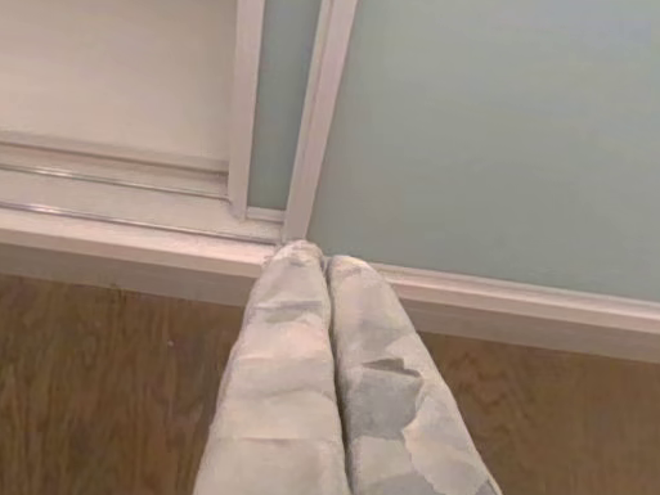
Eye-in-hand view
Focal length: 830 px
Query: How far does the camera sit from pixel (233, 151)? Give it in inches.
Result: Roughly 25.7 in.
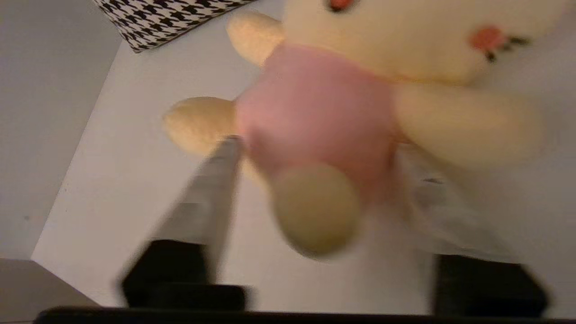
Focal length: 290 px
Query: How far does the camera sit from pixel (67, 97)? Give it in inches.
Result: Roughly 17.0 in.
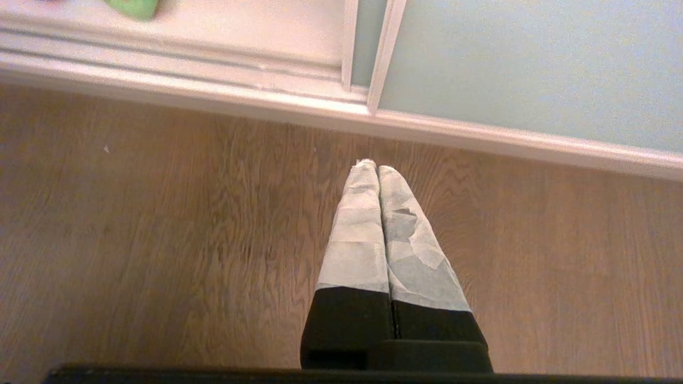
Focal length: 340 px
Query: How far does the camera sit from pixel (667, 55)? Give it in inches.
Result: Roughly 15.6 in.
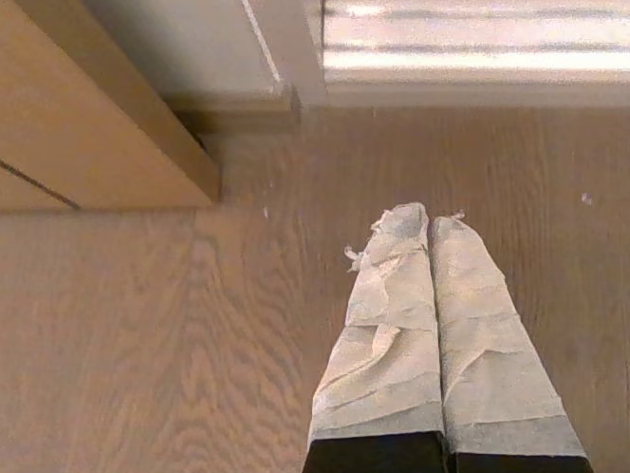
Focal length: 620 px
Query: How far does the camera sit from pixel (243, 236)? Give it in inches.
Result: Roughly 26.8 in.
